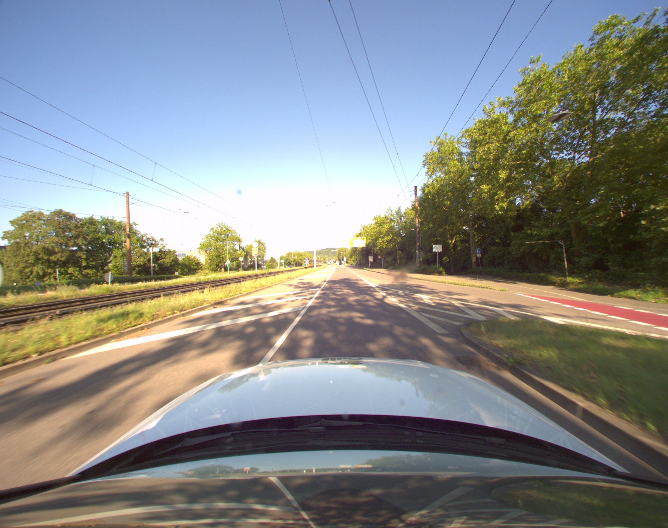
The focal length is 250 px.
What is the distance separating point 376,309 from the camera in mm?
8218

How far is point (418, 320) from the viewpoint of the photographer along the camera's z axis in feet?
21.3

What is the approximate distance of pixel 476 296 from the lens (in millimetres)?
11416

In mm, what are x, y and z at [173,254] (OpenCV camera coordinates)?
(-35835, -1717, 54160)

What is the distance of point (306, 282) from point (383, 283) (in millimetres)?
6267

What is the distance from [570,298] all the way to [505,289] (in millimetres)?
3393

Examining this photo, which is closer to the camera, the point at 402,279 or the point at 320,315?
the point at 320,315

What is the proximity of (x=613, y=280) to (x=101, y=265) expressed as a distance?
2712 inches

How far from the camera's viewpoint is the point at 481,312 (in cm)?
763

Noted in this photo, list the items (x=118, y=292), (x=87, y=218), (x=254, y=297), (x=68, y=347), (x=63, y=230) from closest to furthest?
(x=68, y=347), (x=254, y=297), (x=118, y=292), (x=63, y=230), (x=87, y=218)

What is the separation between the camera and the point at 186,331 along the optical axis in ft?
19.1

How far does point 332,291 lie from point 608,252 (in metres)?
17.2

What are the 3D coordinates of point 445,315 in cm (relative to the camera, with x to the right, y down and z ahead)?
(308, 151, 718)

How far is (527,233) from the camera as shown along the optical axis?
1946cm

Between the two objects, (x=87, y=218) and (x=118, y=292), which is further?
(x=87, y=218)

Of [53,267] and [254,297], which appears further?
[53,267]

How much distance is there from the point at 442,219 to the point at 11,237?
6079cm

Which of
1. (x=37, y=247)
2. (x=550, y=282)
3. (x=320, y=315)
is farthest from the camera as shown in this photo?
(x=37, y=247)

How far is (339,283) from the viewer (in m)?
18.8

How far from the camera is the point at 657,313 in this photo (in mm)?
7794

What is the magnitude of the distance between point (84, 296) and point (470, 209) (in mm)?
30761

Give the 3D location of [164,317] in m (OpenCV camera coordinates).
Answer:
(-4.71, 1.47, 6.75)

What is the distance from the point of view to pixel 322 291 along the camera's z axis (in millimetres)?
13622
